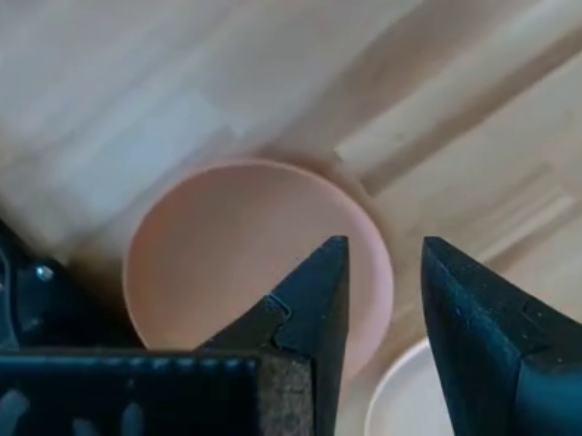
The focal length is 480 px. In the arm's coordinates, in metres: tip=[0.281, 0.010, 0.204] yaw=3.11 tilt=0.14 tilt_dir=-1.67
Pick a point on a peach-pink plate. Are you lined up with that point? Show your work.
Peach-pink plate: pixel (235, 225)
Spot straight below the gripper: (362, 137)
Gap right in the image ≈ -0.089 m
Gap up in the image ≈ -0.062 m
Image right, in the arm's axes = (cos(yaw), sin(yaw)) = (cos(3.11), sin(3.11)) = (-1.000, 0.032)
Image up, in the arm's axes = (-sin(yaw), cos(yaw)) = (-0.032, -1.000)
Move = gap right × image right + gap up × image up = -0.089 × (-1.000, 0.032) + (-0.062) × (-0.032, -1.000) = (0.091, 0.059) m
New position = tip + move = (0.281, 0.010) + (0.091, 0.059) = (0.372, 0.069) m
Distance to move = √(0.091² + 0.059²) = 0.108 m
Lined up (within 0.02 m)? 0.108 ≥ 0.02, so no
